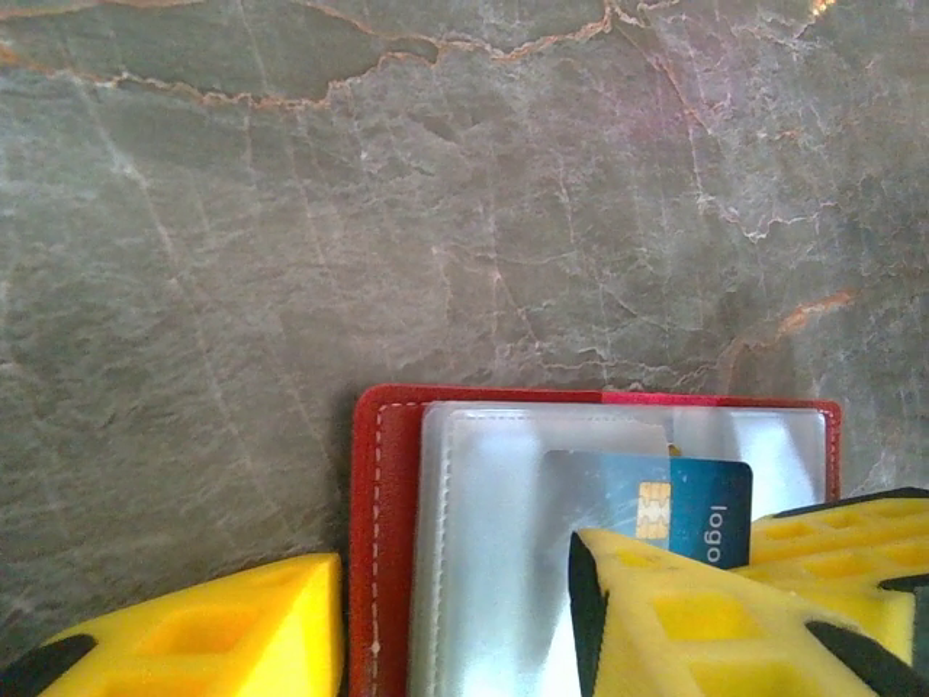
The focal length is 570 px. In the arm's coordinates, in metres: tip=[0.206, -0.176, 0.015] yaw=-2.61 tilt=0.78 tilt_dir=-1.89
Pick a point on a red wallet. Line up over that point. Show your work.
Red wallet: at (381, 552)
Going straight down, the gripper lands at: (464, 561)
Error right in the picture ≈ -0.012 m
Error up in the picture ≈ 0.002 m
Picture right, in the arm's axes = (cos(yaw), sin(yaw)) = (cos(-2.61), sin(-2.61)) = (-0.862, -0.507)
Picture up, in the arm's axes = (-sin(yaw), cos(yaw)) = (0.507, -0.862)
Move = error right × picture right + error up × picture up = -0.012 × (-0.862, -0.507) + 0.002 × (0.507, -0.862) = (0.011, 0.004) m
Target = tip + move = (0.206, -0.176) + (0.011, 0.004) = (0.217, -0.172) m
Distance to move = √(0.011² + 0.004²) = 0.012 m
Already lined up (within 0.02 m)? 0.012 < 0.02, so yes
